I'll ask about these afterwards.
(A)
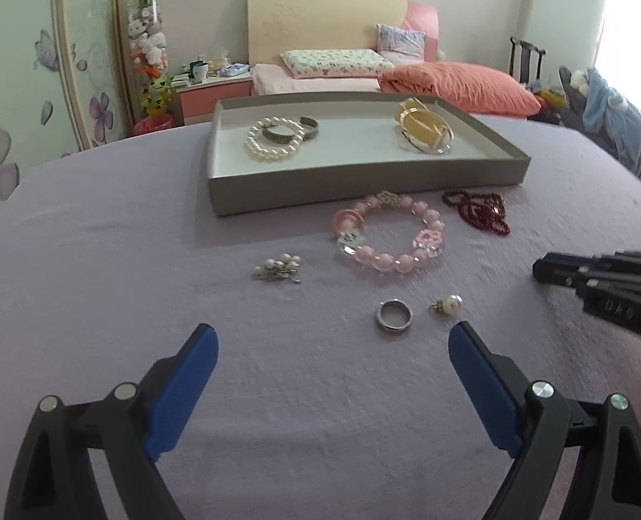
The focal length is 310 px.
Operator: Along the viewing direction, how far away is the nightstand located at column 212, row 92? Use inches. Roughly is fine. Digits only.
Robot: 63
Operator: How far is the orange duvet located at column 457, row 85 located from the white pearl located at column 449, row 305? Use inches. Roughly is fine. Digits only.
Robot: 51
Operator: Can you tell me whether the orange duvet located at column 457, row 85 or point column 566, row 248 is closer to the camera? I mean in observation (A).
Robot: point column 566, row 248
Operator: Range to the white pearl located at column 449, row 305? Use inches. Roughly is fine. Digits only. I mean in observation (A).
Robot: 7
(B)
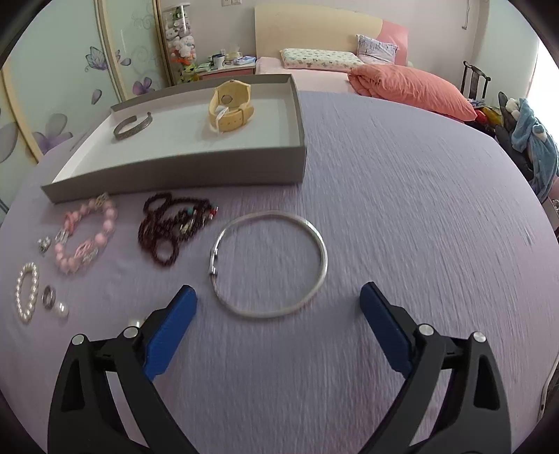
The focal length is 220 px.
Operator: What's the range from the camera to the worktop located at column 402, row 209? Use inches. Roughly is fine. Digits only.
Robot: 6
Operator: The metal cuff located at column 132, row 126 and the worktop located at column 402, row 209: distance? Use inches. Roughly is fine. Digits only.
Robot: 15
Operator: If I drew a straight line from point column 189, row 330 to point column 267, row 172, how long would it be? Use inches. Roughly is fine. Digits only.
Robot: 5
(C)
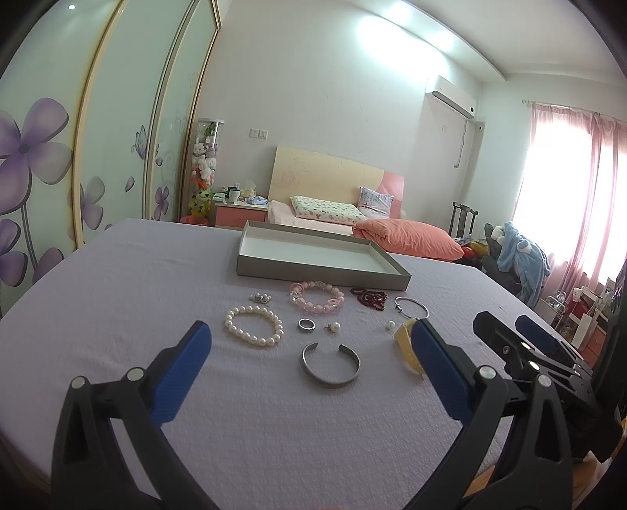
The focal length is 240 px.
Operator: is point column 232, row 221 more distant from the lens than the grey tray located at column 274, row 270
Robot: Yes.
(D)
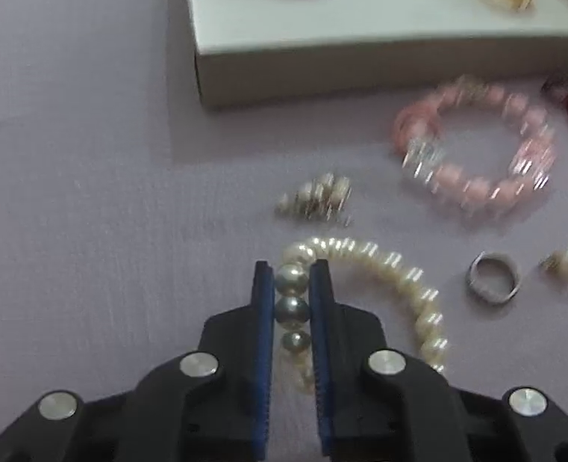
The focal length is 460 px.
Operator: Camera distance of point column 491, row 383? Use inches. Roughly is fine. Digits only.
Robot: 6
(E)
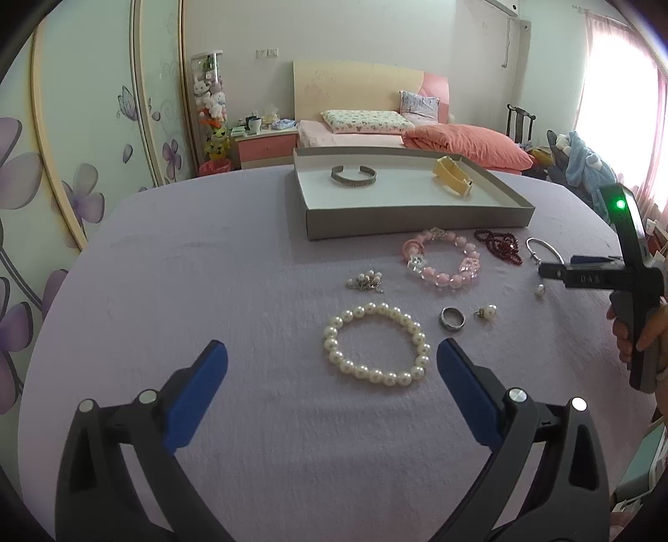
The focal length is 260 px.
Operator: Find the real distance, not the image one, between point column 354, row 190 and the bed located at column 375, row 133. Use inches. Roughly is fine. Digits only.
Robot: 64
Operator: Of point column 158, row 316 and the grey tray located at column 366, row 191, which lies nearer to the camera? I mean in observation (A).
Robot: point column 158, row 316
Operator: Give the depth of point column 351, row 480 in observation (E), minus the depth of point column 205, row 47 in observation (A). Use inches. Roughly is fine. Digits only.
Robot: -60
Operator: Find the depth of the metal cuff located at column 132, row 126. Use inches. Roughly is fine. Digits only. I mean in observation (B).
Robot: 10
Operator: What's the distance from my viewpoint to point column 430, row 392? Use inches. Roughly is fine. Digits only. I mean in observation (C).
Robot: 9
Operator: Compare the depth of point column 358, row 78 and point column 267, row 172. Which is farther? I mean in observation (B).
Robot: point column 358, row 78
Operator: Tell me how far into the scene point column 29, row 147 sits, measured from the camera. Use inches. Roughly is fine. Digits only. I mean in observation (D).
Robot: 8
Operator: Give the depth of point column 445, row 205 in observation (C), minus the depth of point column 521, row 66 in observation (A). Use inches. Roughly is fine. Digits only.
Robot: 43
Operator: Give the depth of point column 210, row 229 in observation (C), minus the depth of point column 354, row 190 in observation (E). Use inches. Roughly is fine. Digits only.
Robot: 8
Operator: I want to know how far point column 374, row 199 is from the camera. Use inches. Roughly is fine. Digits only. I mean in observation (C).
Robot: 96
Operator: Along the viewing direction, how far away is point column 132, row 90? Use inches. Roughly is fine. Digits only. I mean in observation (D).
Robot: 9
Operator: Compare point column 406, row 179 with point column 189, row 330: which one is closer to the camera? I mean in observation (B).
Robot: point column 189, row 330
